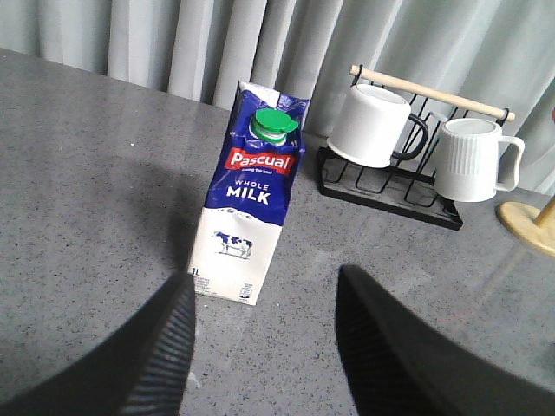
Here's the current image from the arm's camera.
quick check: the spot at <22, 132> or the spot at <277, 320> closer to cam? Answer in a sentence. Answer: The spot at <277, 320> is closer to the camera.
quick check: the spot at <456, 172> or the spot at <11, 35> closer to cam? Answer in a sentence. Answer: The spot at <456, 172> is closer to the camera.
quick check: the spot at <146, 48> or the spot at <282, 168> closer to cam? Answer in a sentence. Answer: The spot at <282, 168> is closer to the camera.
